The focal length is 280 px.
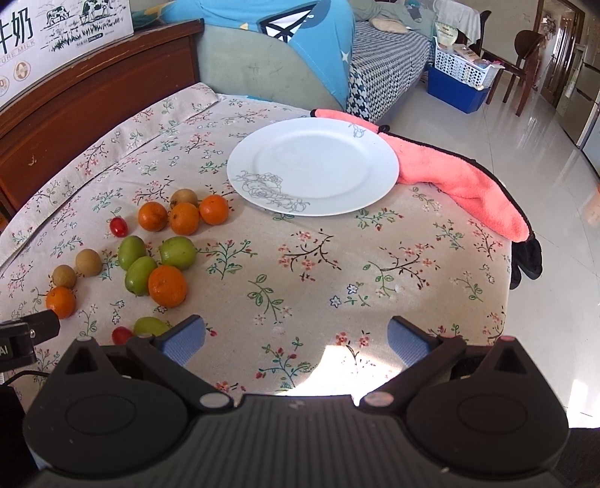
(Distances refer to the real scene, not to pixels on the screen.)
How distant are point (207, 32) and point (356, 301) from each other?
1.894ft

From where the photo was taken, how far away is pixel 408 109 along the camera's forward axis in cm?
127.6

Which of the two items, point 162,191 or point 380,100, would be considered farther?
point 380,100

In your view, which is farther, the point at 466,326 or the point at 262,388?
the point at 466,326

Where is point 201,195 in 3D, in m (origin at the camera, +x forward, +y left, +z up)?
(0.303, 0.107, 0.066)

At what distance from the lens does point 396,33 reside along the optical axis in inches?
43.76

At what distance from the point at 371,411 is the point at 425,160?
12.99 inches

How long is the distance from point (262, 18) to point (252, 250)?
1.381ft

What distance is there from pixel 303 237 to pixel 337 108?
330 millimetres

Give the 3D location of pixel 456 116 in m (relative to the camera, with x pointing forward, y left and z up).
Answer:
(1.307, -0.949, 0.802)

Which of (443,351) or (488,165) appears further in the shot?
(488,165)

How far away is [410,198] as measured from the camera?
1.028ft

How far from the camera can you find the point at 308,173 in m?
0.326

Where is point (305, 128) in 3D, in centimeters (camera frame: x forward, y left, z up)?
(37.9, -1.5, 18.0)

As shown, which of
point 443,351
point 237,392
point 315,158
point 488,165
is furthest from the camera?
point 488,165

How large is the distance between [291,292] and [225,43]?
1.662 ft

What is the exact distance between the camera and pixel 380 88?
68.3 centimetres

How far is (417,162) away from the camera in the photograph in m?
0.314

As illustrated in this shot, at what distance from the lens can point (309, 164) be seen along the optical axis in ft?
1.104

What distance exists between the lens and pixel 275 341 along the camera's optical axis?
20.8 cm

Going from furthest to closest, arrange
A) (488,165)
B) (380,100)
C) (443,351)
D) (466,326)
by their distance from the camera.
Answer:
1. (488,165)
2. (380,100)
3. (466,326)
4. (443,351)

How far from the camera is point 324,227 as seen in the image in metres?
0.275

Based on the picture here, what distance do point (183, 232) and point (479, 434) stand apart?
271 millimetres
